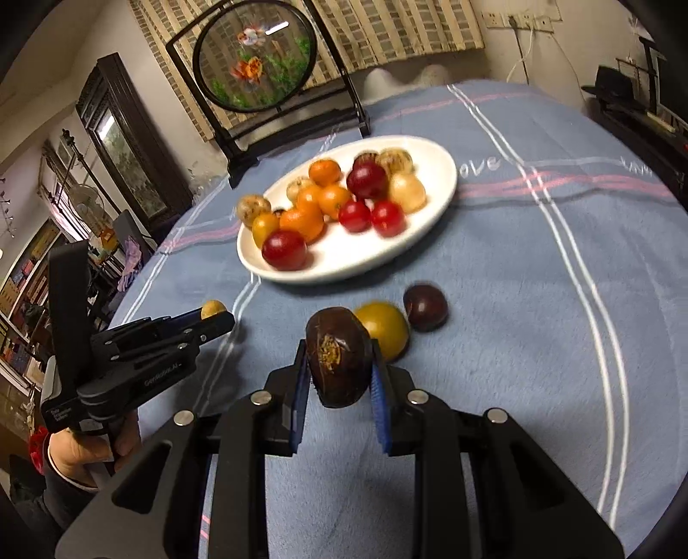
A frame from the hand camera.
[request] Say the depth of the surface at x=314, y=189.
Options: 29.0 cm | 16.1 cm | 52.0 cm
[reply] 29.0 cm
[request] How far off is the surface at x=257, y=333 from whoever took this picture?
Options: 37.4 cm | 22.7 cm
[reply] 22.7 cm
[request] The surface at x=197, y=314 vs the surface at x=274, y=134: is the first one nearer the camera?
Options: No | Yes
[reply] Yes
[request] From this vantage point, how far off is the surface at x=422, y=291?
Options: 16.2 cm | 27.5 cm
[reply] 16.2 cm
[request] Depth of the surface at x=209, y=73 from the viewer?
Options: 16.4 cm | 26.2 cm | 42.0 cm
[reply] 42.0 cm
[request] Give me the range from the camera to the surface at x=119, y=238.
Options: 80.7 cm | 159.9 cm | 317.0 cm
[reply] 159.9 cm
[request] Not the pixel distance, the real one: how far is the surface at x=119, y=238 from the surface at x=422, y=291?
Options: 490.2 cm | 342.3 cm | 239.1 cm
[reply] 239.1 cm
